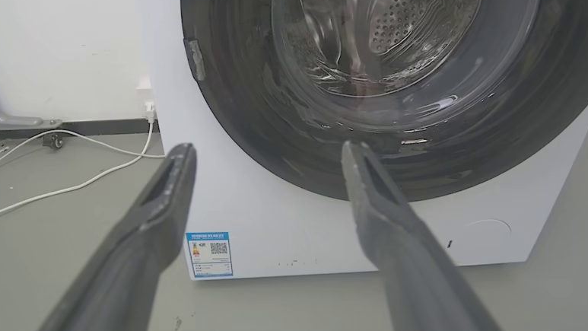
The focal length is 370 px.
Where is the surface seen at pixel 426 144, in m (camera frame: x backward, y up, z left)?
(-0.510, 0.028, -0.178)

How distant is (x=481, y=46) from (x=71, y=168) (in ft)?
3.514

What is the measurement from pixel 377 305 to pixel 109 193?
703mm

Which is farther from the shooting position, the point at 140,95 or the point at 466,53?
the point at 140,95

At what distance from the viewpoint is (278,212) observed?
0.609 metres

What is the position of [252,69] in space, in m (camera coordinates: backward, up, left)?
(-0.442, 0.116, 0.051)

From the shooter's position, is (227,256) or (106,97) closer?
(227,256)

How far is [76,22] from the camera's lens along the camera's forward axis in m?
0.976

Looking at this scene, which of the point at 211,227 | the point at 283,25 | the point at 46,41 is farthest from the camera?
the point at 46,41

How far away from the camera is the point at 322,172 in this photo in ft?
1.704

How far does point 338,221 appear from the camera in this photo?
24.81 inches

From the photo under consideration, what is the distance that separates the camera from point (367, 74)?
20.20 inches

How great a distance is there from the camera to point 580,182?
37.77 inches

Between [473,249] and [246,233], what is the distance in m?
0.413

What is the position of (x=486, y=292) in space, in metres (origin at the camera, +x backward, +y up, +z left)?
(-0.704, -0.229, -0.347)

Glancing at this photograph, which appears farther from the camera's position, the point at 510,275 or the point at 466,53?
the point at 510,275

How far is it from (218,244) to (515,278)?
1.831ft

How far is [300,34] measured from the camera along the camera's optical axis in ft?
1.502

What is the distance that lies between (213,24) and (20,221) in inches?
31.26

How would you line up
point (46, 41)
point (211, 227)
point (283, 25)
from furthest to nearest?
point (46, 41)
point (211, 227)
point (283, 25)

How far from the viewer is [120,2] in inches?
37.49

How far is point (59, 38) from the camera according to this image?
0.998 meters

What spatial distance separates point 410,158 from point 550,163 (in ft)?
0.825
